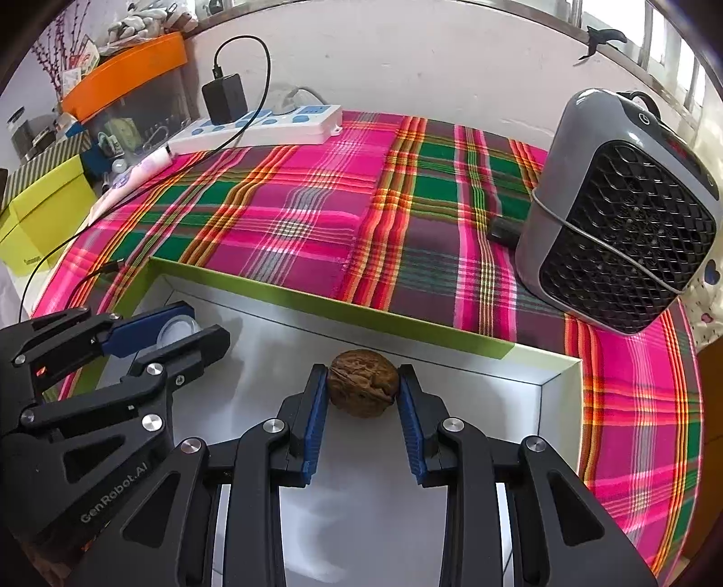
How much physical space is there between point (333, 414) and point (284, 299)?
57mm

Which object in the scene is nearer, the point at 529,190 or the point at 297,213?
the point at 297,213

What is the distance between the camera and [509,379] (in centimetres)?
12.4

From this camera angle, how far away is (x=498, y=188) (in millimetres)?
217

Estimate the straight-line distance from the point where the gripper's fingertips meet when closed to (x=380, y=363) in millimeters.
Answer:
24

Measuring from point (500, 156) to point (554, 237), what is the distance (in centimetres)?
21.0

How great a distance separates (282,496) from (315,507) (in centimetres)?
1.6

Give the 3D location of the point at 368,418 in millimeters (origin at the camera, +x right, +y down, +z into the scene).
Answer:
(4, 53, 119)

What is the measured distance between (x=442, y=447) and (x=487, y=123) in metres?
0.45

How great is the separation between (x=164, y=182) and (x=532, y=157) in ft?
1.50

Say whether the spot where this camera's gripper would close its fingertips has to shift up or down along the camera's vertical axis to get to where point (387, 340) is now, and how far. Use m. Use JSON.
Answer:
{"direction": "up", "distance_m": 0.019}

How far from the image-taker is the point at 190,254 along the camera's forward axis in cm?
18.0

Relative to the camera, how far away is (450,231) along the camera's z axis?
182mm

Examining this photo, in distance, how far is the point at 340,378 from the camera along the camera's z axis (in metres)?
0.11

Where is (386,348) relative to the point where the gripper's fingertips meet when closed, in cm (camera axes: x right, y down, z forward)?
(1.2, -1.4, 0.4)

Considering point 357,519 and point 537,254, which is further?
point 537,254

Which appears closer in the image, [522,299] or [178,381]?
[178,381]

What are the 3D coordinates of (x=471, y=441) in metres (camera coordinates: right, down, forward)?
(0.033, 0.040, 0.069)

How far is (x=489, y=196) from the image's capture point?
208 mm

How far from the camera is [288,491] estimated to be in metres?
0.10

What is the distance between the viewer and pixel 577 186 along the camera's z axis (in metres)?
0.09

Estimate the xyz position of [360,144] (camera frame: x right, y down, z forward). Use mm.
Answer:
(1, -167, 261)

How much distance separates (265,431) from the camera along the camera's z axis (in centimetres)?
7.5

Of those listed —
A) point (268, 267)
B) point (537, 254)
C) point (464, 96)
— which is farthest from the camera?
point (464, 96)

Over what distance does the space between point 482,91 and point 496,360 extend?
403 millimetres

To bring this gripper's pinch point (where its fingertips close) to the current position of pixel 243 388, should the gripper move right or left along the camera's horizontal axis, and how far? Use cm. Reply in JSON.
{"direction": "left", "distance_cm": 6.0}

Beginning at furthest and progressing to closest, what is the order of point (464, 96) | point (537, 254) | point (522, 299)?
point (464, 96) → point (522, 299) → point (537, 254)
